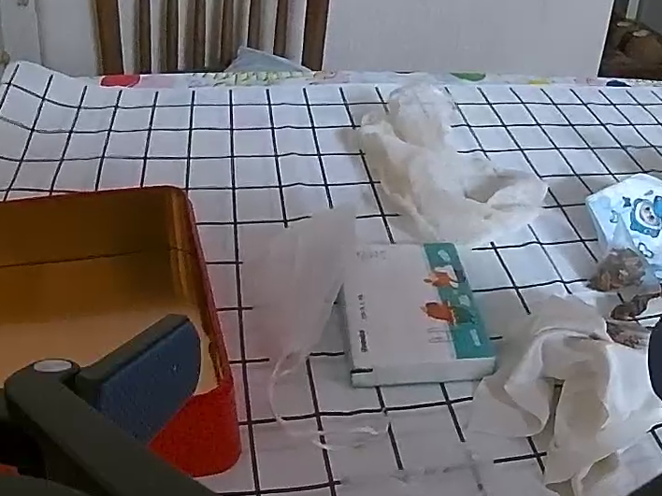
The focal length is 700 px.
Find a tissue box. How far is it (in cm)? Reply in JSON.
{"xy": [414, 325], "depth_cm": 41.2}
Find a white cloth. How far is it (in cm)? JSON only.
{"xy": [565, 380], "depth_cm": 37.8}
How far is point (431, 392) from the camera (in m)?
0.394
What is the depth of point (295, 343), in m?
0.415
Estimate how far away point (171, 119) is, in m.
0.631
